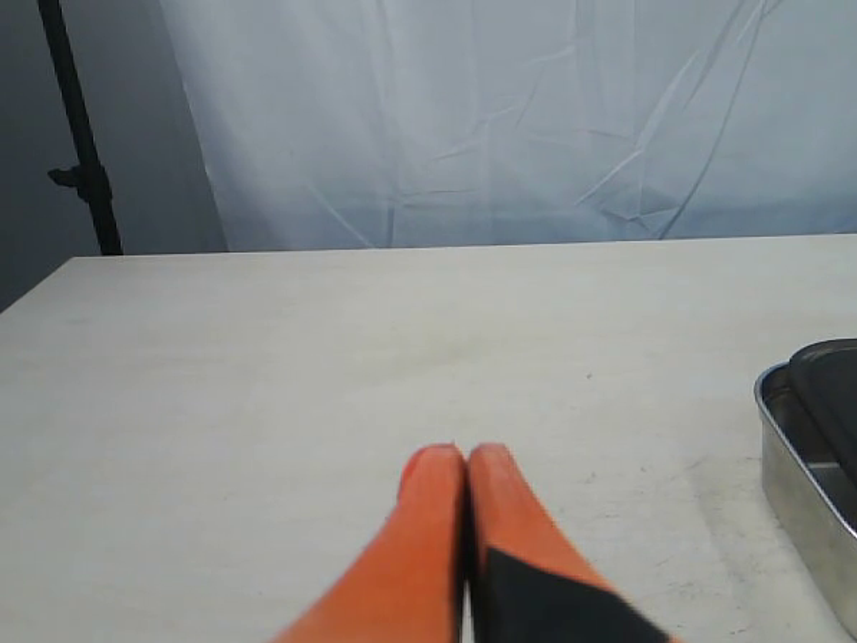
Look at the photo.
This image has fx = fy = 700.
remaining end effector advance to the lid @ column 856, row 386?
22.0 cm
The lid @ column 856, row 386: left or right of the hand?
Right
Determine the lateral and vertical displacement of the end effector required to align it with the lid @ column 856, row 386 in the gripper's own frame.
19.7 cm right / 8.8 cm down
